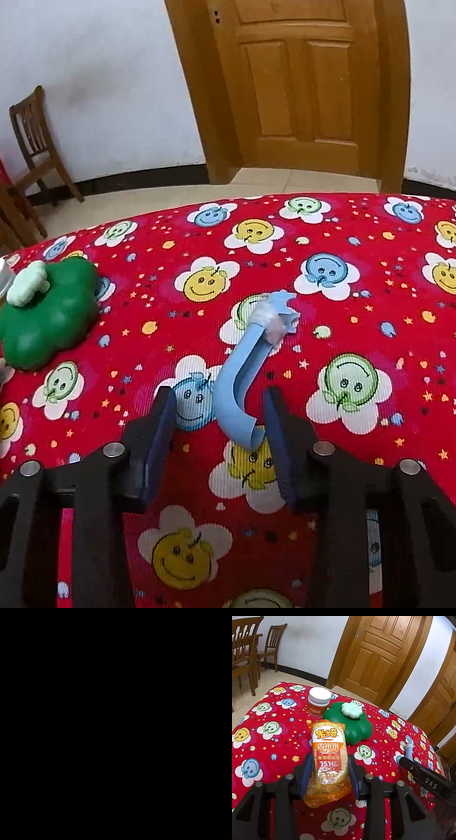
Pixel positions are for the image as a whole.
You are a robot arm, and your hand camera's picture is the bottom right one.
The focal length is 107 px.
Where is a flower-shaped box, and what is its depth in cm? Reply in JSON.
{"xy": [349, 723], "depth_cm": 17.1}
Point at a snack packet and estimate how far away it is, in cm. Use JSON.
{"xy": [329, 763], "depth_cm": 10.3}
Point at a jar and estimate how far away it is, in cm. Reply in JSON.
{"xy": [319, 703], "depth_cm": 17.7}
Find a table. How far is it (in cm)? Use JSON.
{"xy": [266, 743], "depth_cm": 13.1}
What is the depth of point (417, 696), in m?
1.041
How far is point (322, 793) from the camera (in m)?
0.092
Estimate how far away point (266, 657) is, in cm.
139.0
